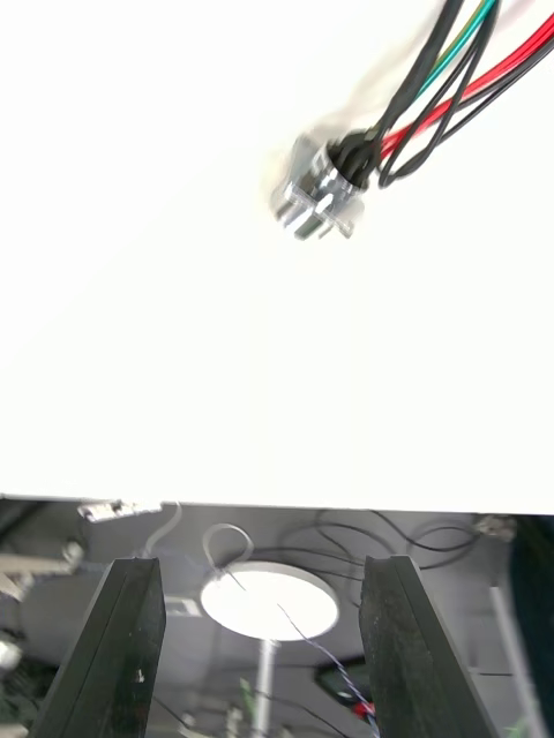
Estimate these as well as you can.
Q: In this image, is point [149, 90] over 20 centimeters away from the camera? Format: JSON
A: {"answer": false}
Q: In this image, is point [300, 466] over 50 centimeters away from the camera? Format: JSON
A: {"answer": false}
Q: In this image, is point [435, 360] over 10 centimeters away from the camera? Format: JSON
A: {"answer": true}
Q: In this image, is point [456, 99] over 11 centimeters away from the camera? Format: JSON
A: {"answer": true}
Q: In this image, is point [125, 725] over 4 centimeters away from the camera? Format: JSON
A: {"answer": true}
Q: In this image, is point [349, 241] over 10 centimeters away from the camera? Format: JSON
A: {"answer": true}
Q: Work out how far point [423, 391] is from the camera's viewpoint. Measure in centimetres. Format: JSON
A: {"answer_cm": 22.6}
